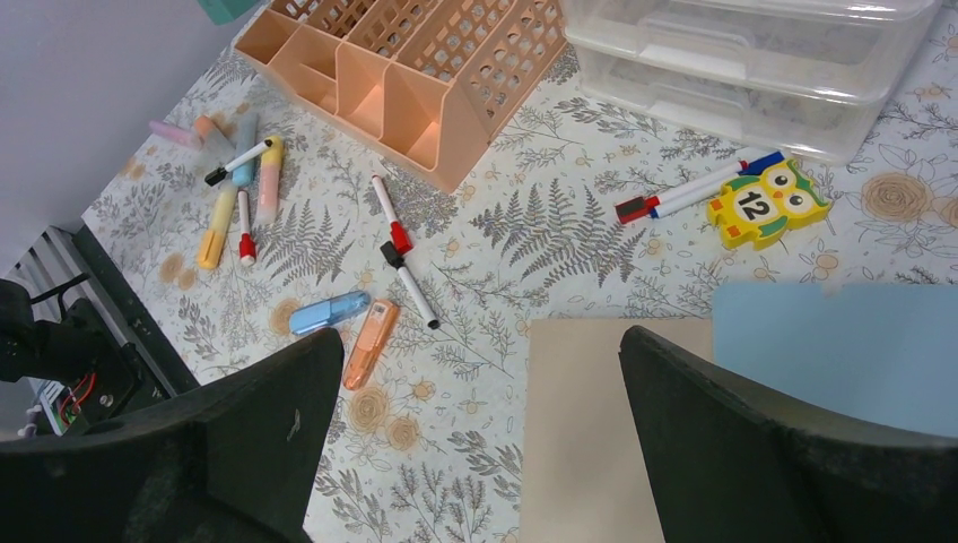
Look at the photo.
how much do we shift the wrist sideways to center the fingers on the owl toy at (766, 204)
From here, 21 centimeters to the right.
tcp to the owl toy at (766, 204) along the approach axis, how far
Approximately 18 centimeters.
